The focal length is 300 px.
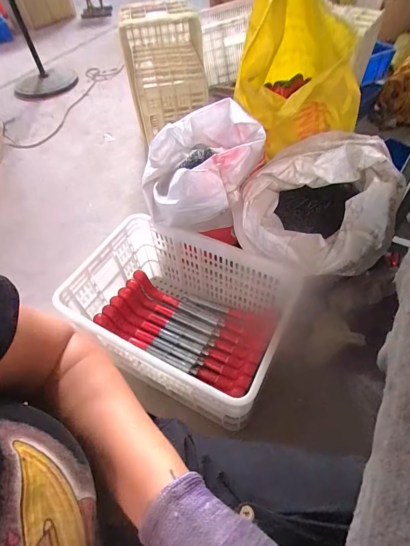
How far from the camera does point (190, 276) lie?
1.01 meters

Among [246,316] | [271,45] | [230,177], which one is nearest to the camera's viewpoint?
[230,177]

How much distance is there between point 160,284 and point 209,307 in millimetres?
217

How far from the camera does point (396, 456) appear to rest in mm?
270

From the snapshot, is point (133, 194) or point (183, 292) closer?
point (183, 292)

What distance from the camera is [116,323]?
0.92 metres

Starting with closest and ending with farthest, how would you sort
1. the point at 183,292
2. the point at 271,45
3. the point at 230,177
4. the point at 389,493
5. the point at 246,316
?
1. the point at 389,493
2. the point at 230,177
3. the point at 271,45
4. the point at 246,316
5. the point at 183,292

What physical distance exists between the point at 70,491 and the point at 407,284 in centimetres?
40.8

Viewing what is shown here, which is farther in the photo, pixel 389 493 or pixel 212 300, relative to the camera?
pixel 212 300

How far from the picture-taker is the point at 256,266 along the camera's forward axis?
79.3 centimetres

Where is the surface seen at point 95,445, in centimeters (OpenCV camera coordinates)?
(-9.1, 14.4, 25.3)

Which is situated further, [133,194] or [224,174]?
[133,194]

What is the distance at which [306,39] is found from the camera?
0.94 m

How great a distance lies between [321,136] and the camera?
756mm

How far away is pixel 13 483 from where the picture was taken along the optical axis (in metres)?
0.16

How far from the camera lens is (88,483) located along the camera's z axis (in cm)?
20.4

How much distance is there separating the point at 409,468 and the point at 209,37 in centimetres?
265.1

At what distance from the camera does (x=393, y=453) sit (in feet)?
0.89

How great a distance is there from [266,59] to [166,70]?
875mm

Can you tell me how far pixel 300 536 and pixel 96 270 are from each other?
711mm

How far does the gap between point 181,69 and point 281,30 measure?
0.88 metres

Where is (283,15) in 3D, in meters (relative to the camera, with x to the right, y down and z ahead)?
(0.209, -0.684, 0.809)

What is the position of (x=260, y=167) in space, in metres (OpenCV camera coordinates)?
(0.147, -0.278, 0.801)
